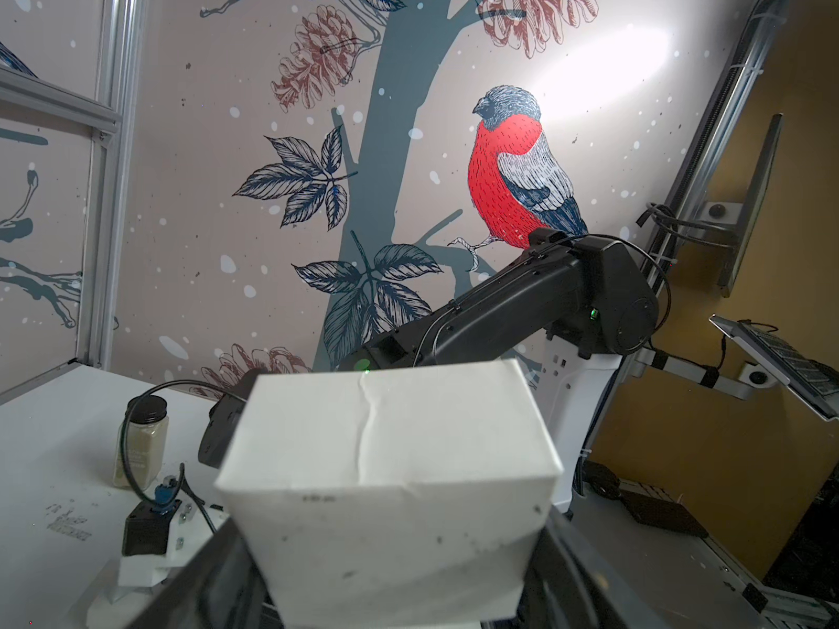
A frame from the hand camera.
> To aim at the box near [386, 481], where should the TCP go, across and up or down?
left 0 inches, up 1 inch
